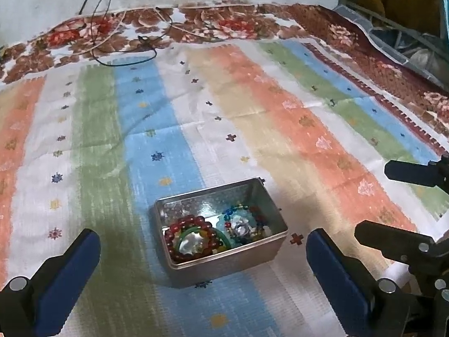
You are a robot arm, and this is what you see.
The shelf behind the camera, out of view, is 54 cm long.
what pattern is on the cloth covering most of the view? colored stripes with small flower or star-like motifs
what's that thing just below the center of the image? It's a rectangular metal tin with beaded jewelry in it.
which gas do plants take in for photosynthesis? carbon dioxide
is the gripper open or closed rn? The gripper is open.
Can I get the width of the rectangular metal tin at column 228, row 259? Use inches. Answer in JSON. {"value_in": 4}
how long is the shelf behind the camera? The shelf is 54 cm long.
